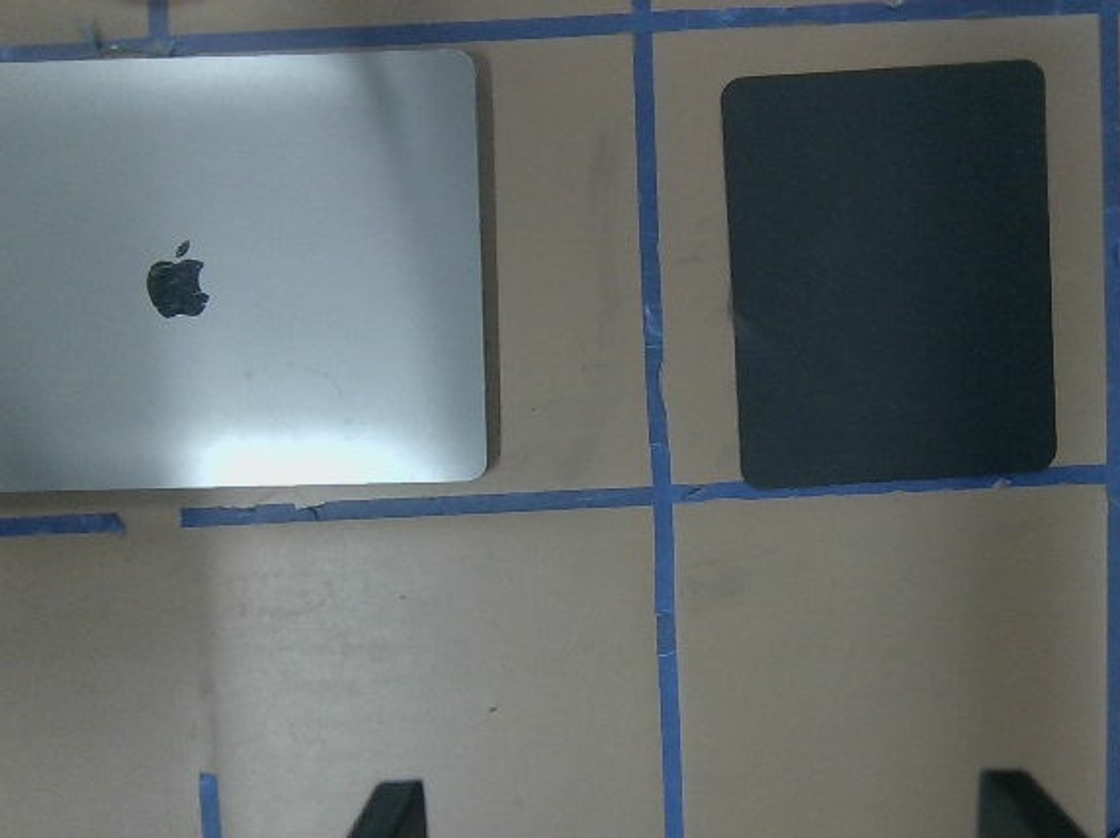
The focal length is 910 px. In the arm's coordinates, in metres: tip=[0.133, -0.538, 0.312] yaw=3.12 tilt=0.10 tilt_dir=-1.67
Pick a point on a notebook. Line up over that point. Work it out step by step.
Notebook: at (241, 239)
Going straight down, the gripper lands at: (650, 575)
Gap right in the image ≈ -0.202 m
Gap up in the image ≈ 0.177 m
Image right, in the arm's axes = (cos(yaw), sin(yaw)) = (cos(3.12), sin(3.12)) = (-1.000, 0.022)
Image up, in the arm's axes = (-sin(yaw), cos(yaw)) = (-0.022, -1.000)
Move = gap right × image right + gap up × image up = -0.202 × (-1.000, 0.022) + 0.177 × (-0.022, -1.000) = (0.198, -0.181) m
Goal = tip + move = (0.133, -0.538) + (0.198, -0.181) = (0.331, -0.719) m
Distance to move = √(0.198² + (-0.181)²) = 0.268 m
Lined up before the move (within 0.02 m)? 0.268 ≥ 0.02, so no
